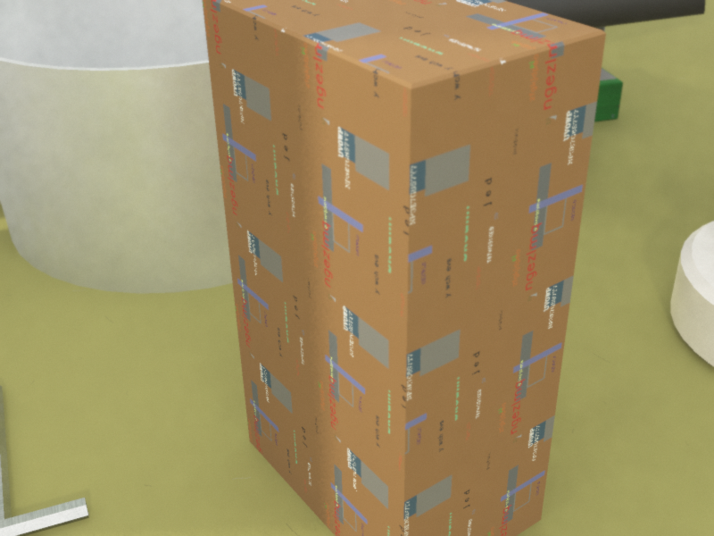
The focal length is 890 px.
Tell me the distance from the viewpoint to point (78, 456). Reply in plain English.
Looks like 13.5 inches.
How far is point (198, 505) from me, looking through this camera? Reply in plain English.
I'd say 12.6 inches.
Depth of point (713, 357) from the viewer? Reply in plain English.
I'd estimate 14.8 inches.
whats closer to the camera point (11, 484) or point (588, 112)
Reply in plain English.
It looks like point (588, 112) is nearer.
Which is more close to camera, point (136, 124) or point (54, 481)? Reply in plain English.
Looks like point (54, 481).
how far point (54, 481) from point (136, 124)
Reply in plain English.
It comes to 6.1 inches.
